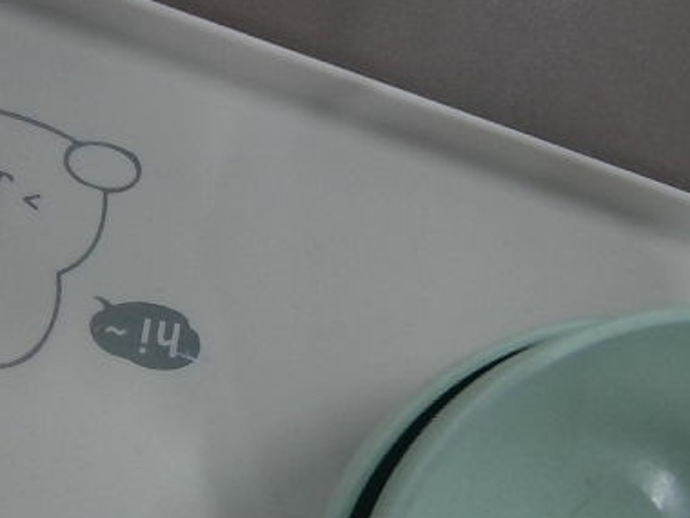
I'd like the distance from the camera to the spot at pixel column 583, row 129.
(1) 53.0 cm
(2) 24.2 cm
2
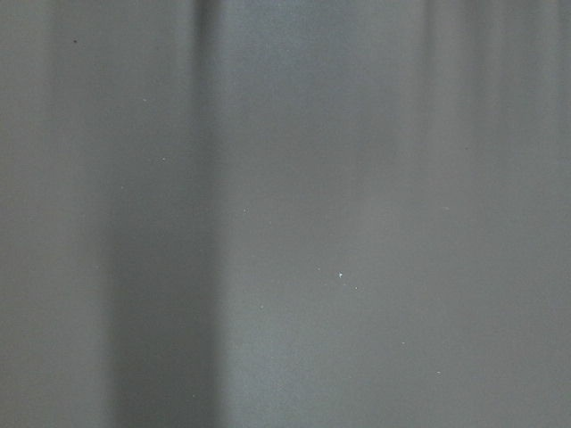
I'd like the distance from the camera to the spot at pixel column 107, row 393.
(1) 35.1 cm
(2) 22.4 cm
1
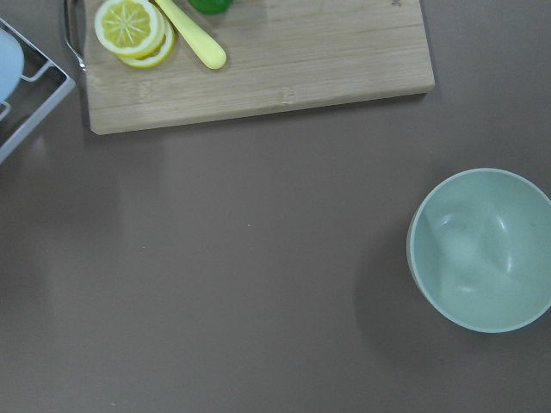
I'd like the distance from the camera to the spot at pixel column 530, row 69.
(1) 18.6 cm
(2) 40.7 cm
2
